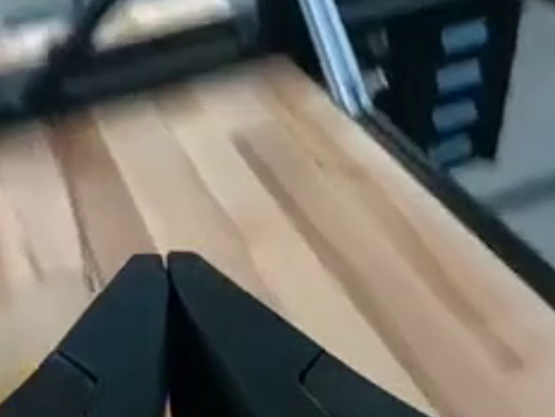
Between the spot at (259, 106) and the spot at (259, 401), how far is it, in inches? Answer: 22.7in.
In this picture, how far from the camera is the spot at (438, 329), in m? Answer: 0.458m.
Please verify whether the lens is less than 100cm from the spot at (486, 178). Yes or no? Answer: No.
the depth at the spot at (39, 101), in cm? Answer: 62.1cm.
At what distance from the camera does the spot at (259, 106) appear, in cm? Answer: 63.6cm.
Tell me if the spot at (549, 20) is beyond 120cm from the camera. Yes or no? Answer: Yes.
